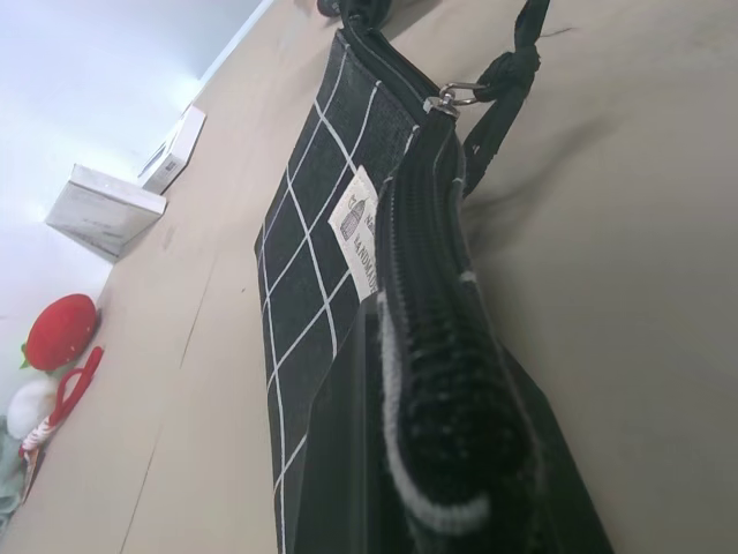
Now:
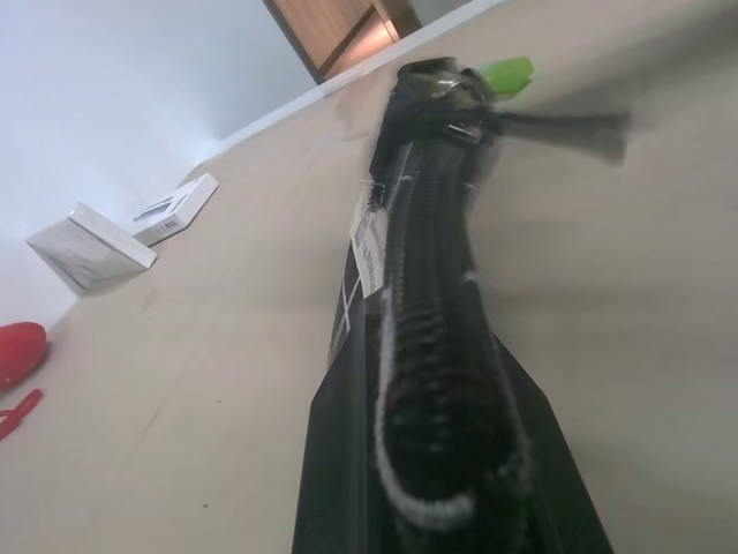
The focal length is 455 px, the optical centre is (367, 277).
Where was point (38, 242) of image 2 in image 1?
[57, 221]
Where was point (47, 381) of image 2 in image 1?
[104, 338]
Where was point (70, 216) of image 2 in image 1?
[70, 179]
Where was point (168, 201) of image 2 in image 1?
[163, 145]
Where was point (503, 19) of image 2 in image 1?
out of view
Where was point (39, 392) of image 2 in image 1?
[100, 349]
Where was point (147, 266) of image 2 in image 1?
[160, 211]
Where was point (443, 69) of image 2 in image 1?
out of view
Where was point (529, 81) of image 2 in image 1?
out of view
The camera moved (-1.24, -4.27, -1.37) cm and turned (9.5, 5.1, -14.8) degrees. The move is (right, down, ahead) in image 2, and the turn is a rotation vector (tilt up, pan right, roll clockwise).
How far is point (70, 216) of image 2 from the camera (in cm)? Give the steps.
Match in image 1: (70, 179)
Lens distortion: small
With the camera's turn undone = (70, 179) rotated by (-9.5, -5.1, 14.8) degrees = (48, 173)
Shift in y = 173 - 216 = -43 px
Pixels from centre = 173 - 277 = -104 px
Depth = (focal length · move down - pixels from centre · move ahead) / shift = (455 · (-4.27) - (-104) · (-1.37)) / (-43) = (-1942.85 - 142.48) / (-43) = -2085.33 / (-43) = 48.5 cm
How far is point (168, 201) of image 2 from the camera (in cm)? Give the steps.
Match in image 1: (163, 145)
Lens distortion: small
With the camera's turn undone = (163, 145) rotated by (-9.5, -5.1, 14.8) degrees = (154, 167)
Shift in y = 167 - 201 = -34 px
Pixels from centre = 167 - 277 = -110 px
Depth = (focal length · move down - pixels from centre · move ahead) / shift = (455 · (-4.27) - (-110) · (-1.37)) / (-34) = (-1942.85 - 150.7) / (-34) = -2093.55 / (-34) = 61.6 cm
